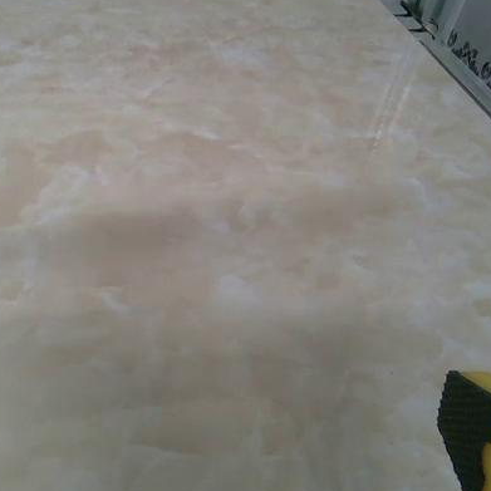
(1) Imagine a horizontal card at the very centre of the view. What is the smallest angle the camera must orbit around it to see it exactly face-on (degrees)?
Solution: 40 deg
